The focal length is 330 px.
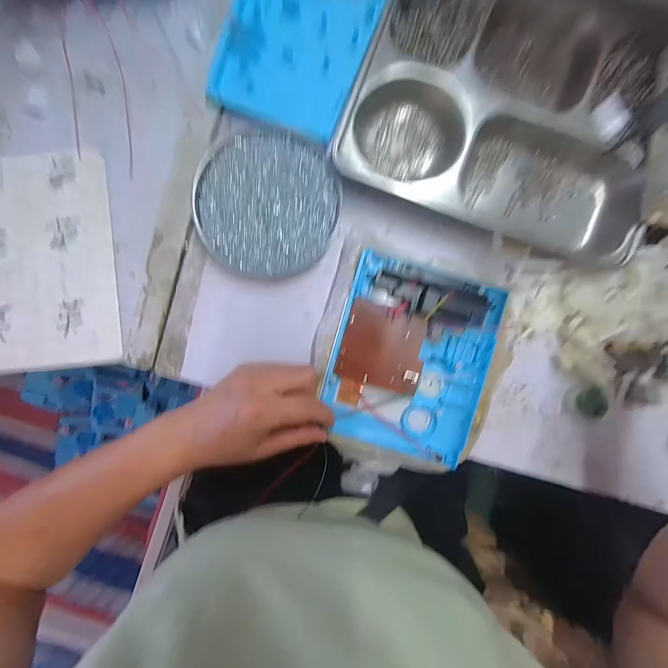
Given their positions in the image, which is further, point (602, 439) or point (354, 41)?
point (602, 439)

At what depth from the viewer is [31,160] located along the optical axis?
32.7 cm

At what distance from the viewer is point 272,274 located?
32.4cm

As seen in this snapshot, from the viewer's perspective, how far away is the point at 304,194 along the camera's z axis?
1.048 ft

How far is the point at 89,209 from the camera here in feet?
1.08

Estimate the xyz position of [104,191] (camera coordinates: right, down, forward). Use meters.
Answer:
(-0.225, -0.140, 0.327)

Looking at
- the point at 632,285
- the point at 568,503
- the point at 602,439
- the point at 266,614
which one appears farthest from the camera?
the point at 568,503

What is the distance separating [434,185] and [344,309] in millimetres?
146

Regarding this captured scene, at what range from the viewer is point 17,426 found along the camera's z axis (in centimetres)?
107.8

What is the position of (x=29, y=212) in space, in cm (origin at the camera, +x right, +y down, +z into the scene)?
(-30.3, -12.0, 32.9)

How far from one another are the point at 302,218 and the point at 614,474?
40.5cm

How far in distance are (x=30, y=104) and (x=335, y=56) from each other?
0.993 ft

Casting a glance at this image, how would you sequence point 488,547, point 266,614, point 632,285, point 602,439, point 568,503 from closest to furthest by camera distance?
point 266,614
point 632,285
point 602,439
point 568,503
point 488,547

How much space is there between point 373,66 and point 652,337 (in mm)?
352

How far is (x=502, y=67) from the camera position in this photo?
322mm

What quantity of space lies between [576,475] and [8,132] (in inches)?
26.10

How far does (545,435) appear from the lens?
1.114 ft

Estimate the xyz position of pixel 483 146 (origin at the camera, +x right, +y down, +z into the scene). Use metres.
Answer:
(0.143, -0.180, 0.322)

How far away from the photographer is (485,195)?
328mm

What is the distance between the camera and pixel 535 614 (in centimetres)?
60.7

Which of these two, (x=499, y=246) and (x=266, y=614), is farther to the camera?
(x=499, y=246)

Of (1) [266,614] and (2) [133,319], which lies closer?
(1) [266,614]

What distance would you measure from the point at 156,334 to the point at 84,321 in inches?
2.89
